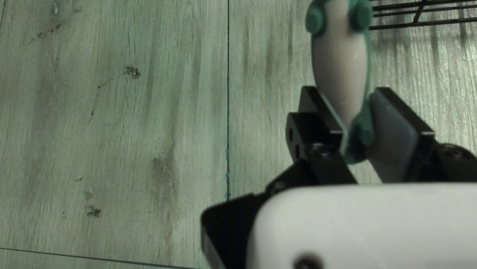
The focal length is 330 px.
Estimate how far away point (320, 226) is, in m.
0.073
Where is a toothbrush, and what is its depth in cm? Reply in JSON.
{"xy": [338, 19], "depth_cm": 12.6}
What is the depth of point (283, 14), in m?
0.286
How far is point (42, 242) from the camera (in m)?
0.327
